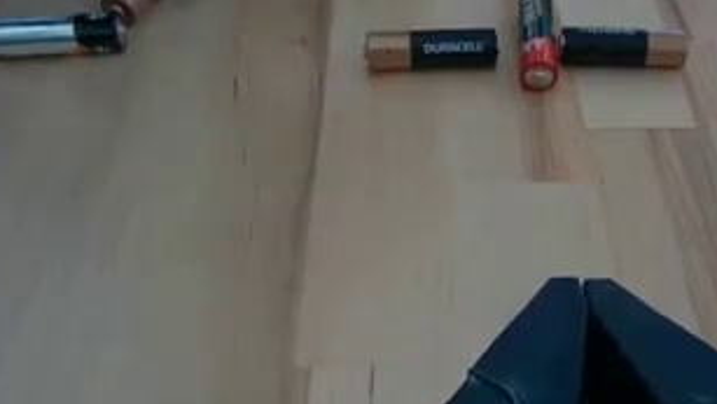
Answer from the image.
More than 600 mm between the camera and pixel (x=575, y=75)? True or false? false
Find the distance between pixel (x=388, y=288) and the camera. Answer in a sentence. It's 223 mm away.
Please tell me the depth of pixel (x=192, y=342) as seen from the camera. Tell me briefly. Roughly 217 mm from the viewpoint.
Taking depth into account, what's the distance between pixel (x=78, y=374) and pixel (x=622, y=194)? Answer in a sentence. It comes to 166 mm.
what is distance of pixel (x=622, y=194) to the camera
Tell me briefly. About 239 mm.
